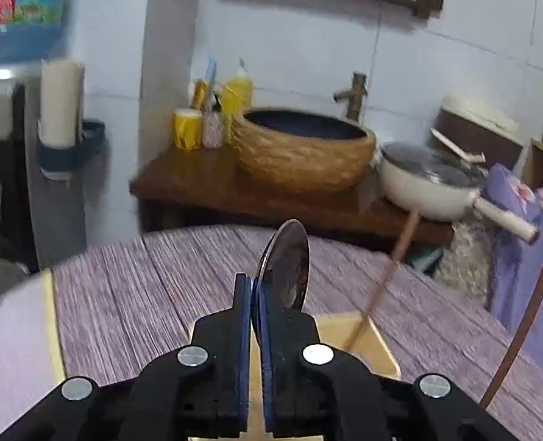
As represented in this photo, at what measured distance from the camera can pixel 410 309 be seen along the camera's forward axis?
556 millimetres

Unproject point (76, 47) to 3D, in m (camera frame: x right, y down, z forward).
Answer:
(-0.478, -0.416, 0.754)

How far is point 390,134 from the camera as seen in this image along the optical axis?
47.29 inches

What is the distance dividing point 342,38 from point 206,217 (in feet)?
2.328

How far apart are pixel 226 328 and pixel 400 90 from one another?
1214 millimetres

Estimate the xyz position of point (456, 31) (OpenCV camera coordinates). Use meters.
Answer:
(0.629, -0.613, 1.023)

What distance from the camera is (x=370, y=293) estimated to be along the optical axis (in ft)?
1.912

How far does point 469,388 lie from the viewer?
411mm

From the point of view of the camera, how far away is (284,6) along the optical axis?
1038 millimetres

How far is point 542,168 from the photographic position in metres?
1.104

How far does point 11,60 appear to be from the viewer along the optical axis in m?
0.601

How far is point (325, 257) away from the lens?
662 mm

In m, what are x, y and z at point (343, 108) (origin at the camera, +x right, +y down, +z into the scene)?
(0.239, -0.363, 1.172)

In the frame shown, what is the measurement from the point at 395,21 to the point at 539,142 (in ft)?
2.341

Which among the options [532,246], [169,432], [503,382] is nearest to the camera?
[169,432]

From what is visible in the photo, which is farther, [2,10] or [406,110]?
[406,110]

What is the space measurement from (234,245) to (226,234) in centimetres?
3.8

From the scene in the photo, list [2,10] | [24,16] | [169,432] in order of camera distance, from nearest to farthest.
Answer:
[169,432] → [2,10] → [24,16]

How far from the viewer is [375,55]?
3.569 ft

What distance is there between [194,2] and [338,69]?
0.510 metres

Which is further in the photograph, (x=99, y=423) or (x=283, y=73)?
(x=283, y=73)

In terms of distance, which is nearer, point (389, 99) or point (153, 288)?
point (153, 288)

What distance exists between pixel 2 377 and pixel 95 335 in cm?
13.2
